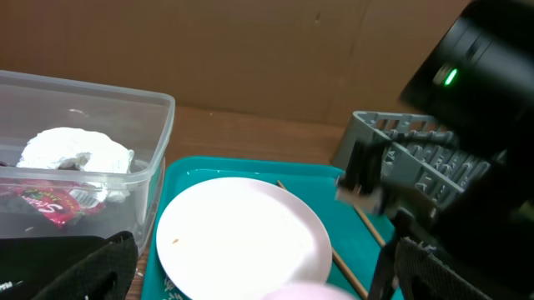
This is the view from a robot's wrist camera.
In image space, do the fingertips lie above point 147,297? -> Yes
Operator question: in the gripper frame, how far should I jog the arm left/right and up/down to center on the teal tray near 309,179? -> Right 67 millimetres, down 164 millimetres
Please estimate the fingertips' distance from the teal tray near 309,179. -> Approx. 354 millimetres
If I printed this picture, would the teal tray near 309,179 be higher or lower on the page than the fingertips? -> Higher
